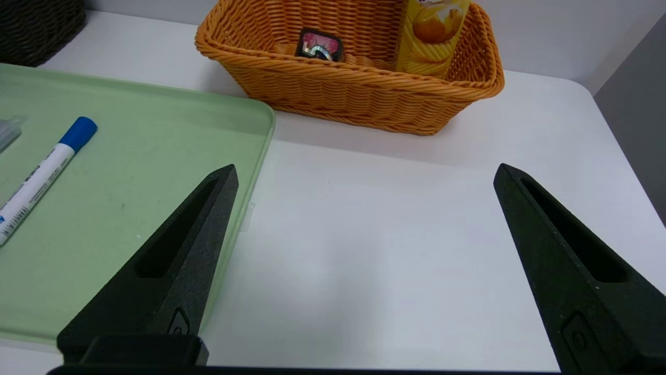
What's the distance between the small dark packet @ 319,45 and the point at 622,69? 18.5 in
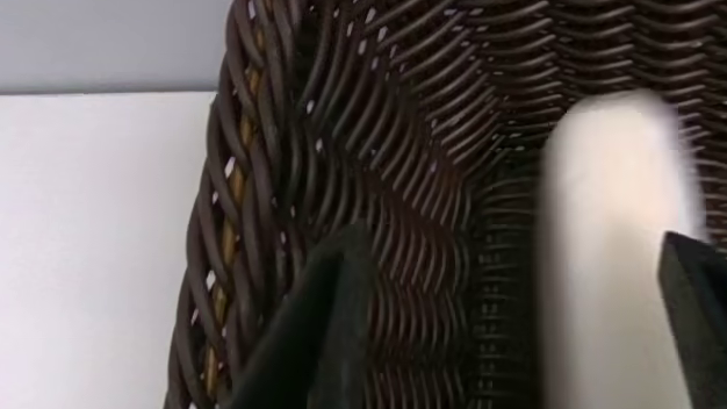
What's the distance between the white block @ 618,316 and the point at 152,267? 6.6 in
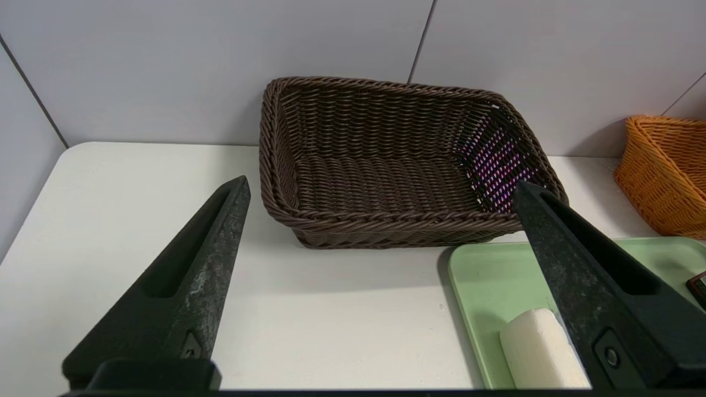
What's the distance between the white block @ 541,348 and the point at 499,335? 2.4 in
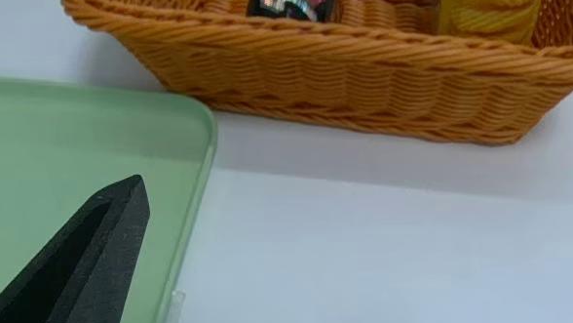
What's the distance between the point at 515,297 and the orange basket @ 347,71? 5.7 in
